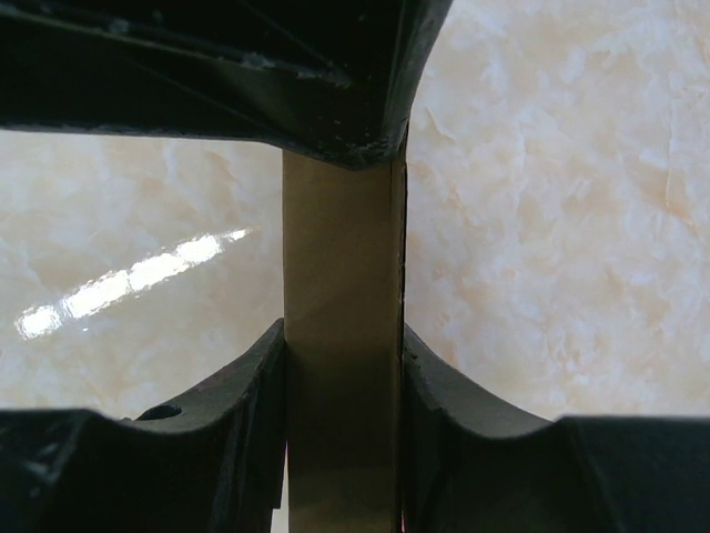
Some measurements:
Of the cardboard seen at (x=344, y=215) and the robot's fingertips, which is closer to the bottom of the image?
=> the robot's fingertips
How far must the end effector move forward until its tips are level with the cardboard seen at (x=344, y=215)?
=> ~0.6 centimeters
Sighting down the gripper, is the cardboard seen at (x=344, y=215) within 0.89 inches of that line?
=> no
